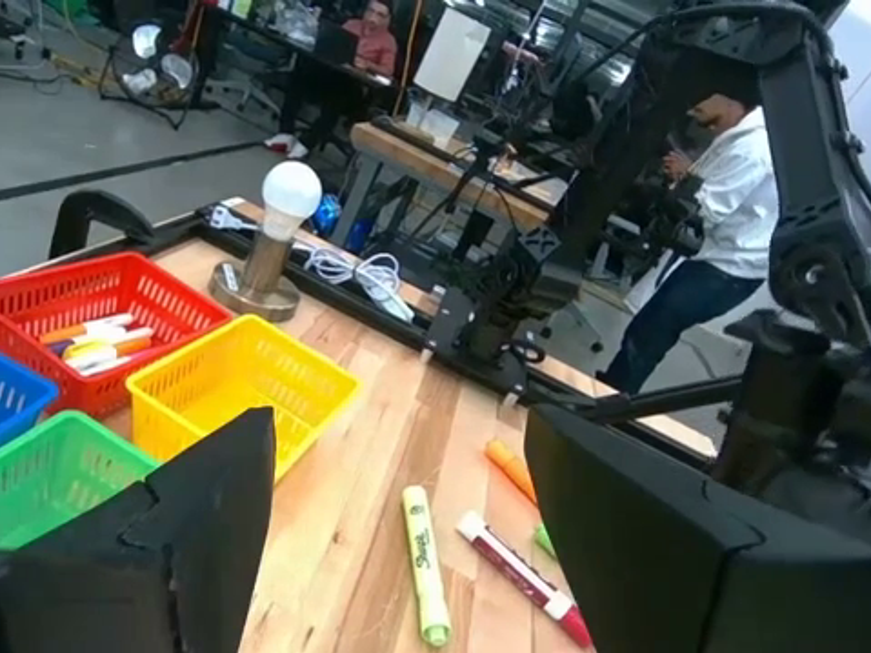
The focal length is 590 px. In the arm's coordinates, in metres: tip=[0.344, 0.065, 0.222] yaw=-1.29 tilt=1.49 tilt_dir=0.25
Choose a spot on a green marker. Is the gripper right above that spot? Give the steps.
Green marker: at (415, 506)
Where the gripper would land: below the image
Offset right in the image ~ 0.114 m
Offset up in the image ~ 0.246 m
Image right, in the arm's axes = (cos(yaw), sin(yaw)) = (cos(-1.29), sin(-1.29)) = (0.277, -0.961)
Image up, in the arm's axes = (-sin(yaw), cos(yaw)) = (0.961, 0.277)
Move = offset right * image right + offset up * image up = 0.114 * (0.277, -0.961) + 0.246 * (0.961, 0.277) = (0.268, -0.041) m
Target = tip + move = (0.344, 0.065) + (0.268, -0.041) = (0.612, 0.024) m
Distance to move = sqrt(0.268**2 + (-0.041)**2) = 0.271 m
Lined up (within 0.02 m)? 0.271 >= 0.02, so no
